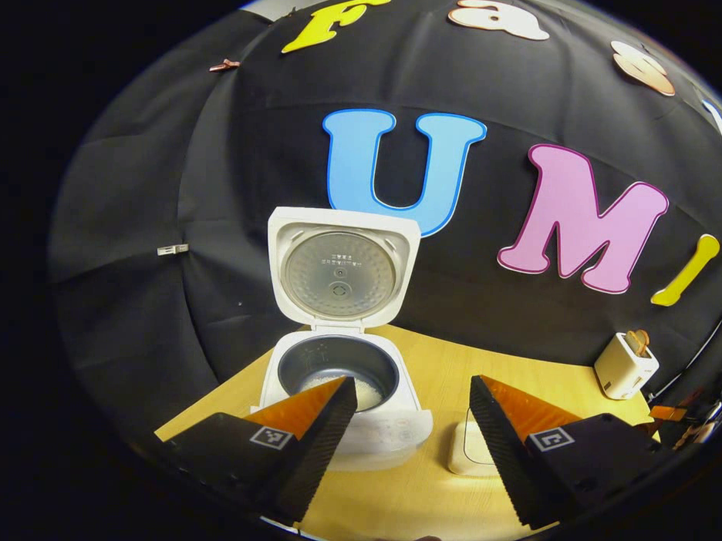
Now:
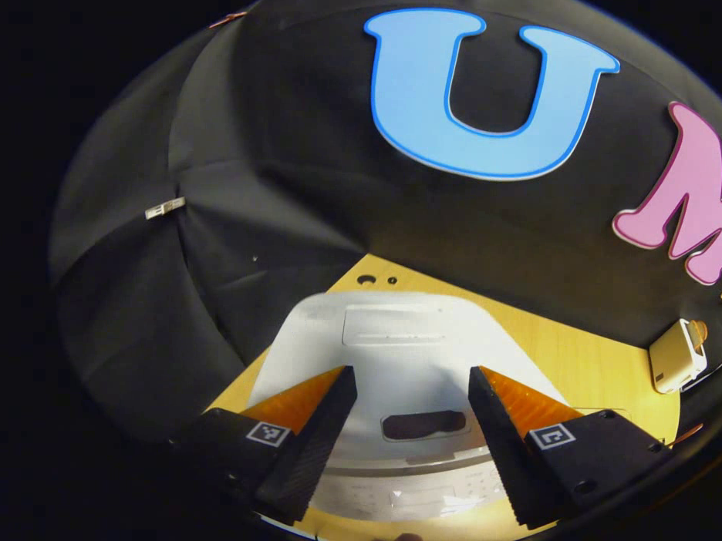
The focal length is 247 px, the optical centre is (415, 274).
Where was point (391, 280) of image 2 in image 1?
hidden
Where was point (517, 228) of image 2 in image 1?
[429, 273]
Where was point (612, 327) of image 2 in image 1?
[544, 349]
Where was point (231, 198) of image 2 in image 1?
[225, 251]
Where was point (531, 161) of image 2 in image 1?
[426, 225]
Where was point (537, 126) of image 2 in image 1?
[427, 197]
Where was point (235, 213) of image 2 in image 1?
[227, 263]
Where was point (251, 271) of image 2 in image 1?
[236, 314]
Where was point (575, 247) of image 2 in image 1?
[477, 283]
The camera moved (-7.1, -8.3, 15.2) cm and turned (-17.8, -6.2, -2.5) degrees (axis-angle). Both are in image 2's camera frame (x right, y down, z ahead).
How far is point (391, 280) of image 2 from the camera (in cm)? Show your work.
Match in image 1: hidden, so can't triangulate
Depth by eye ≈ 60.0 cm
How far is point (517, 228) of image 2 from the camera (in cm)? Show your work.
Match in image 1: (429, 273)
Lens distortion: too large to triangulate
Depth by eye ≈ 37.3 cm
